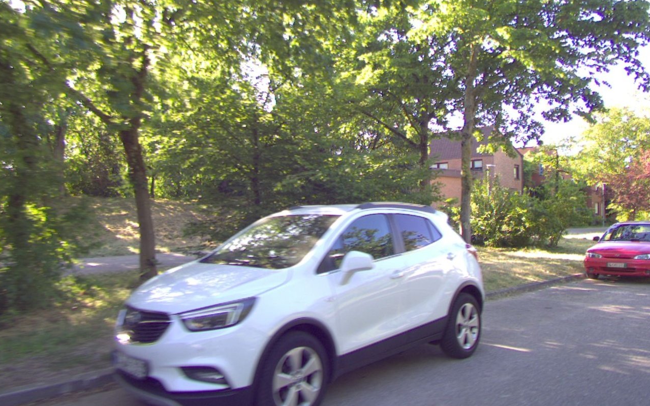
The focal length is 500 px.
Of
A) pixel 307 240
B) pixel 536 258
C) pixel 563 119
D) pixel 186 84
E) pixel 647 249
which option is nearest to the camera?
pixel 307 240

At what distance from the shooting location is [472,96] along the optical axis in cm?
1344

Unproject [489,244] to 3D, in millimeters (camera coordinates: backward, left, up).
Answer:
(-19770, -6232, -1518)

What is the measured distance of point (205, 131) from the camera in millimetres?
12834

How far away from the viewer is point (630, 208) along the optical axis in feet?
81.9

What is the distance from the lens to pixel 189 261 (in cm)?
475

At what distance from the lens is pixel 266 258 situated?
14.1ft

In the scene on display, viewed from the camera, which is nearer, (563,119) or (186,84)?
(186,84)

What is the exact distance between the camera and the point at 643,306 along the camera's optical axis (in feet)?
27.8

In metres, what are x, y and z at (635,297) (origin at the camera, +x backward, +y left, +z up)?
(-9.41, -5.51, -1.62)

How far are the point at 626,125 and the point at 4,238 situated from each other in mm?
43741

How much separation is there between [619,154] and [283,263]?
43.3 meters

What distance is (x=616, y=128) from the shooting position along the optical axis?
1570 inches

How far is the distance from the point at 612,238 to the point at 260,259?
37.0 feet

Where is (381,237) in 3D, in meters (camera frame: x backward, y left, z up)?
(-4.82, -0.53, -0.31)

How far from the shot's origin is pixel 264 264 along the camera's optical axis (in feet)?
14.0

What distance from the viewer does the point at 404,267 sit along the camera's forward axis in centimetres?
479

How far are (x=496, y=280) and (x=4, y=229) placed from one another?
29.6 feet

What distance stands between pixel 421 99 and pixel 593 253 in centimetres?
753

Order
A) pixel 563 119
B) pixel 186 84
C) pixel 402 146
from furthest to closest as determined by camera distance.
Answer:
pixel 402 146
pixel 563 119
pixel 186 84

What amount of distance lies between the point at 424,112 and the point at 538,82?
12.4ft

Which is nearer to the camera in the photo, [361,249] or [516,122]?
[361,249]

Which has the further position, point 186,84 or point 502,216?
point 502,216
